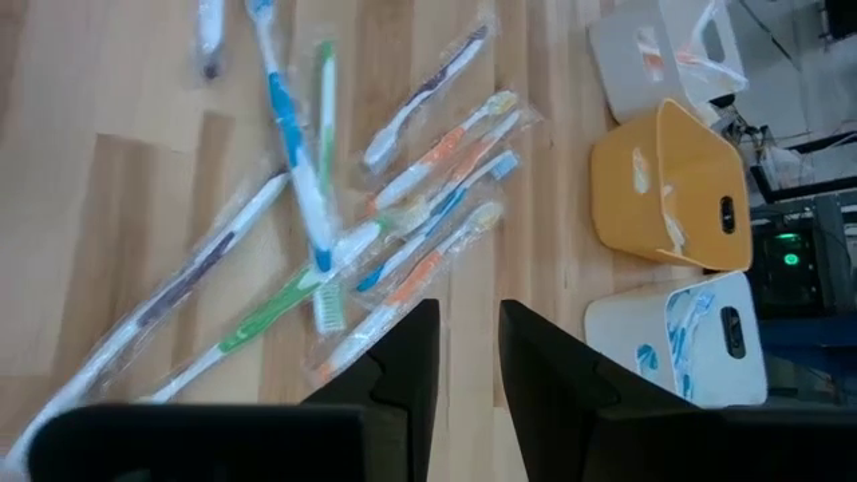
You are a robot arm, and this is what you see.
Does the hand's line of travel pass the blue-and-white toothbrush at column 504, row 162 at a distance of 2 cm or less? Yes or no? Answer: No.
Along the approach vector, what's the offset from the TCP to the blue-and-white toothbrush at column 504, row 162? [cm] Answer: Looks like 26.1 cm.
